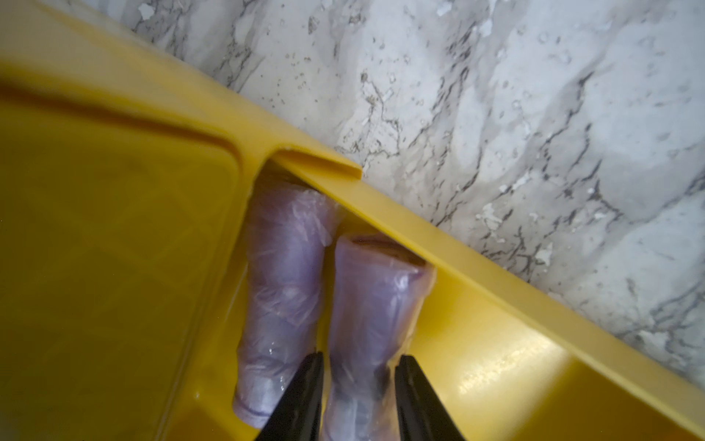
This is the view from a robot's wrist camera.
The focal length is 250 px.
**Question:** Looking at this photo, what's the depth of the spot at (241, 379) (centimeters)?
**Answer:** 10.8 cm.

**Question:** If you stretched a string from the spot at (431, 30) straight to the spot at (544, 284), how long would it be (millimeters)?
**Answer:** 112 mm.

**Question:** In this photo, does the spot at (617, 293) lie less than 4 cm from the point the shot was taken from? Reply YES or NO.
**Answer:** NO.

